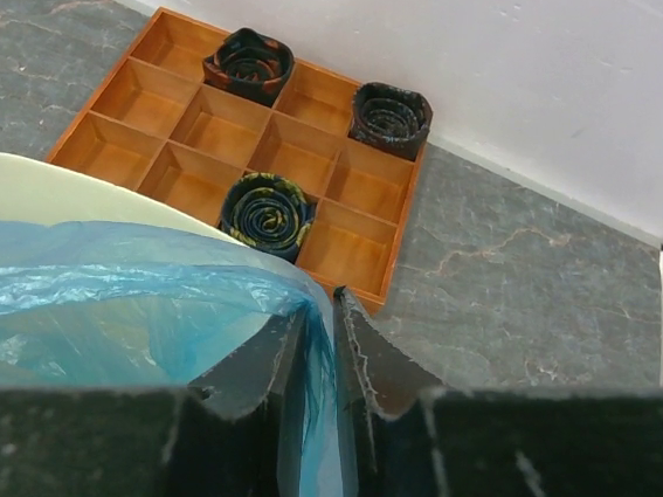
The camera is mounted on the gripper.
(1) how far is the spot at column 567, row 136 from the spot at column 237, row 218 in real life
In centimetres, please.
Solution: Around 39.4cm, point to point.
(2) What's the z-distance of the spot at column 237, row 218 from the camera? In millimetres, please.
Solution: About 476mm from the camera.
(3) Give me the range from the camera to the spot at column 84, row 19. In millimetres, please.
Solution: Depth: 606mm.
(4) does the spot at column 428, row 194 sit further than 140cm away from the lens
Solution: No
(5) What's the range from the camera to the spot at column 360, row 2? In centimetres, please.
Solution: Estimated at 54.5cm.
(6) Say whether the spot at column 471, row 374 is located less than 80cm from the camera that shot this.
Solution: Yes
